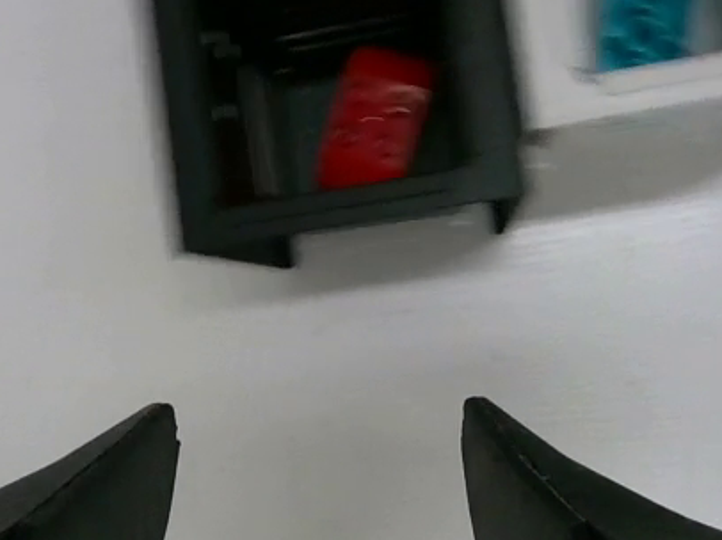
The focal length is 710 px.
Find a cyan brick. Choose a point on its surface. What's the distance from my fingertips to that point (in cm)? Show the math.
Where the fingertips would meet: at (318, 415), depth: about 14.9 cm
Cyan brick: at (649, 4), depth: about 26.8 cm
Forward = object depth - fingertip depth = 26.8 - 14.9 = 11.9 cm
Right of the fingertips: about 12.3 cm
Down from the fingertips: about -14.3 cm
Total distance = sqrt(forward^2 + right^2 + down^2) = sqrt(11.9^2 + 12.3^2 + (-14.3)^2) = 22.3 cm
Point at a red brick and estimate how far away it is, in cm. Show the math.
Position in the image: (374, 114)
Edge pixels: (330, 111), (421, 137)
Apparent size = sqrt((421 - 330)^2 + (137 - 111)^2) = 95 px
Real size: about 3.6 cm
Distance = focal length * real size / apparent size = 710 * 3.6 / 95 = 26.9 cm
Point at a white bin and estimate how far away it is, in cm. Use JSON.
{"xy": [696, 0], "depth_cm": 28.1}
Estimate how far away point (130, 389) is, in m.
0.357
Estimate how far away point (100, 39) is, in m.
0.354
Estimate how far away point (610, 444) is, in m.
0.317
